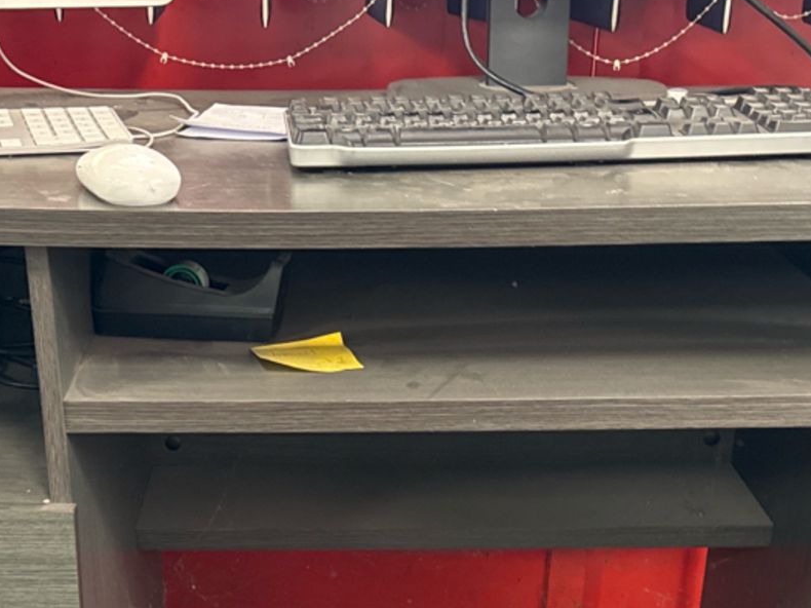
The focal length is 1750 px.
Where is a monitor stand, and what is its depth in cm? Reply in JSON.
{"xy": [529, 31], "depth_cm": 147.6}
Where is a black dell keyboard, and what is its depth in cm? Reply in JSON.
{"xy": [567, 125], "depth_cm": 127.9}
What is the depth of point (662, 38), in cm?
165.3
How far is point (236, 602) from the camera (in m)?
1.984
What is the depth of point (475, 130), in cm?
126.9
